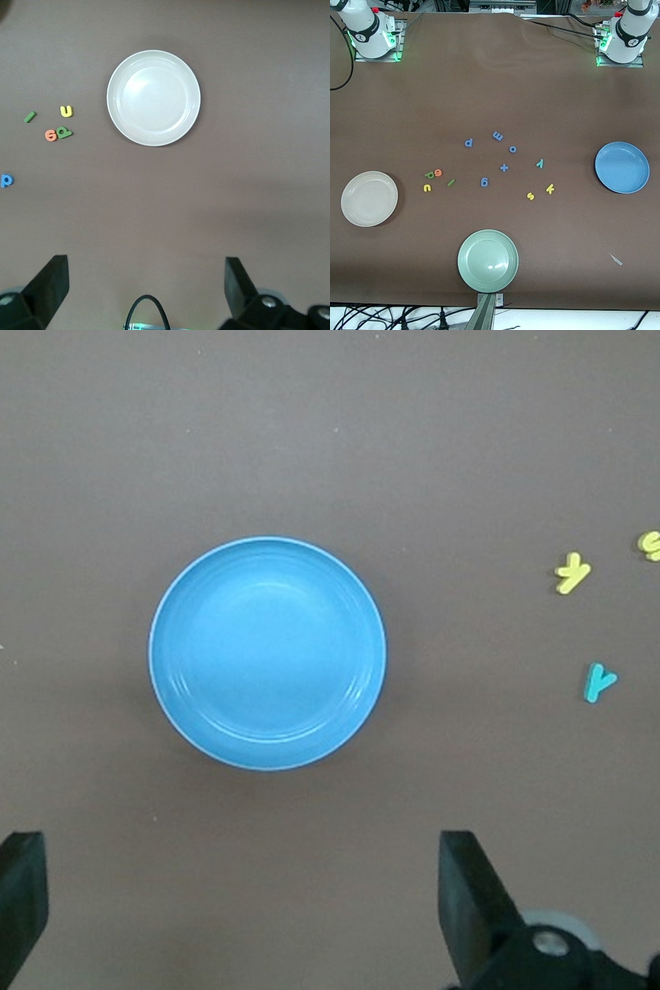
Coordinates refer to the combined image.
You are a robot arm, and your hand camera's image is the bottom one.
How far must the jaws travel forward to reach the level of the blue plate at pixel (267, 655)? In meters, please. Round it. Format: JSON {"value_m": 0.41}
